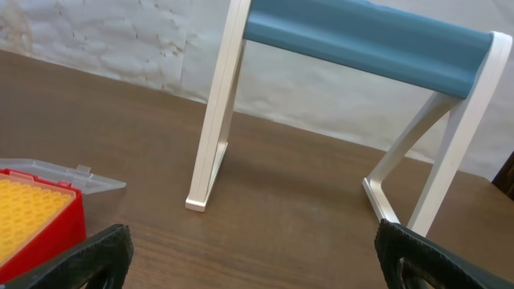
What lateral correction lines the TCP up with the blue cloth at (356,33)? Round it.
10 centimetres to the right
After a 13 centimetres push forward along its pointing axis, is the end effector still shy of the blue cloth? Yes or no?
yes
